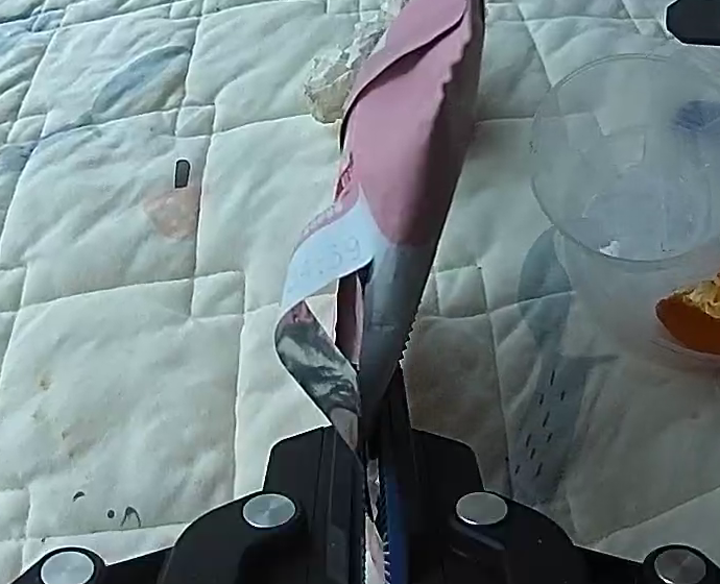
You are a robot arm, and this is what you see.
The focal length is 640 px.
<question>Tell me how far into the scene the spot at pixel column 433, row 480 sits, measured from the camera.
(A) 93 millimetres
(B) 47 millimetres</question>
<answer>A</answer>
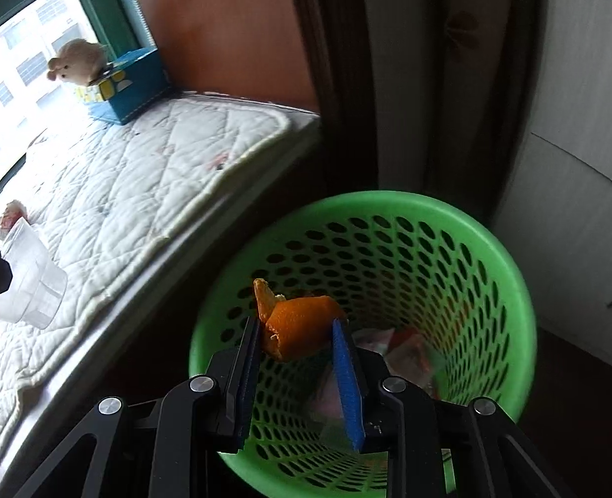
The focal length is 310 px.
<question>Tell me how far into the scene the spot at pixel column 249, row 386 sits, measured from the camera.
(A) 168 millimetres
(B) 118 millimetres
(C) 82 millimetres</question>
<answer>C</answer>
